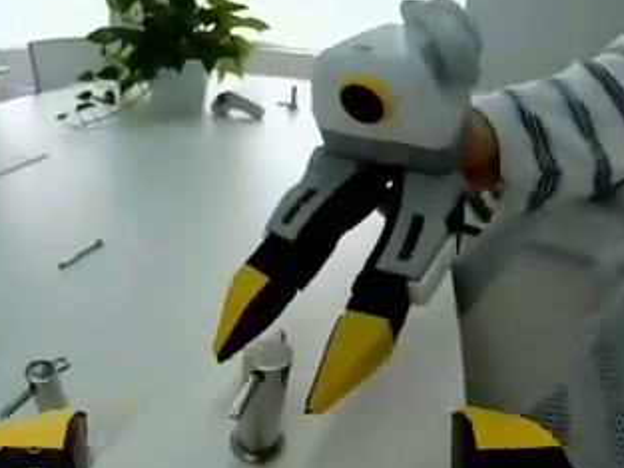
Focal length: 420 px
(1) What distance separates the loose cotter pin at (78,255) from the camera, in meters?
Solution: Approximately 0.318 m
(2) Between the loose cotter pin at (78,255) and point (224,245), what's the distance, in meters?
Solution: Approximately 0.131 m
(3) Which has more distance from the camera: point (278,295) or point (559,188)?
Solution: Point (559,188)
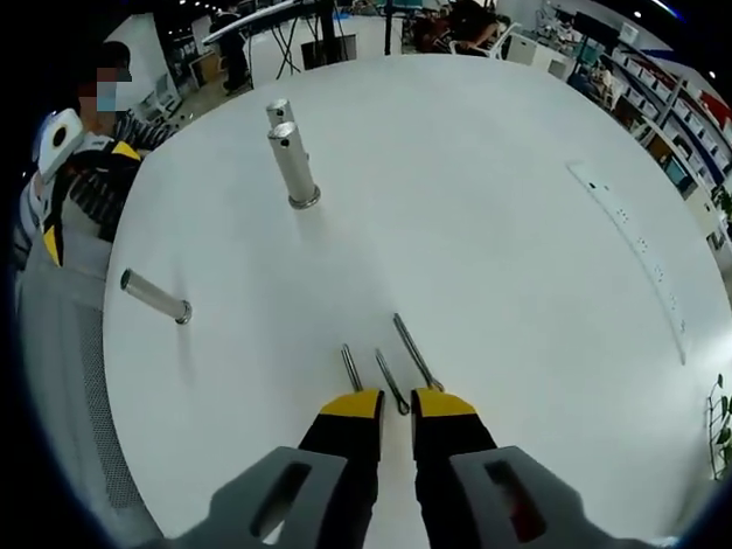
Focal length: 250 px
(4) What distance separates the table at (521,229) from the camera, in meters?
Solution: Approximately 0.163 m
(5) Between the table at (521,229) and point (203,359), what's the distance, in meters?
Solution: Approximately 0.251 m
(6) Which has more distance from the camera: point (567,214) or point (181,312)?
Solution: Point (567,214)
